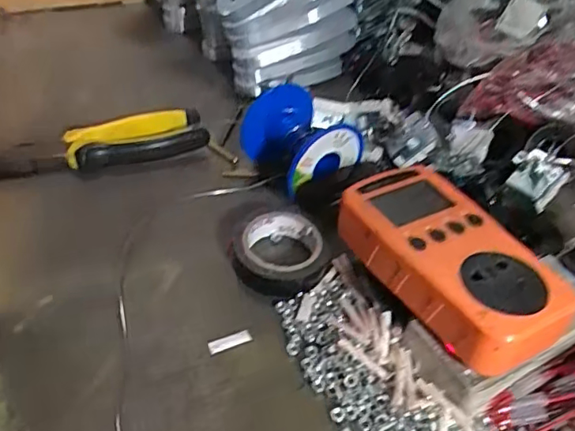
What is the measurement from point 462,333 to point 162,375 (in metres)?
0.158

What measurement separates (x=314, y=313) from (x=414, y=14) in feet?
1.183

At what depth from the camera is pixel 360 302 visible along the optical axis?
33.2cm

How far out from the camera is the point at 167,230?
0.376 m

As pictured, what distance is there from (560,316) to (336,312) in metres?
0.120

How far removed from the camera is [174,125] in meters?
0.445

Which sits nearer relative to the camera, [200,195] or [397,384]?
[397,384]

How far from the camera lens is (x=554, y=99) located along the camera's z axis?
0.423m

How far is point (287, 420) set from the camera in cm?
27.8

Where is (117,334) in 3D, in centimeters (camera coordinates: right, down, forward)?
(-9.9, 6.9, 31.5)

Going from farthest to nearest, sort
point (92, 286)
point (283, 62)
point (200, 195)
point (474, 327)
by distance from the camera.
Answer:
point (283, 62) → point (200, 195) → point (92, 286) → point (474, 327)

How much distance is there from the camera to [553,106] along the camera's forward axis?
0.425 meters

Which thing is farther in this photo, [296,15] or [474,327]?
[296,15]

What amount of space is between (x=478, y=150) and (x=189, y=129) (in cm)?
22.5

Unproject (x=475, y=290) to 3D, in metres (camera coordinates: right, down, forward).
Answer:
(0.090, 0.036, 0.262)

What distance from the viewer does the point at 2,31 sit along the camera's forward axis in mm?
562

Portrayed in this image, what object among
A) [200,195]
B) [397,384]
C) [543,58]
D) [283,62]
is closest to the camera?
[397,384]

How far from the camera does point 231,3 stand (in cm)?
47.3

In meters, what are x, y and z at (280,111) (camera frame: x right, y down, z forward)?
(-0.005, -0.076, 0.397)

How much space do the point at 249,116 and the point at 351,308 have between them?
16.6 centimetres

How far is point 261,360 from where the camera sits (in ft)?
0.993

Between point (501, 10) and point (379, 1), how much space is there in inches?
4.32

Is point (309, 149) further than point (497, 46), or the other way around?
point (497, 46)
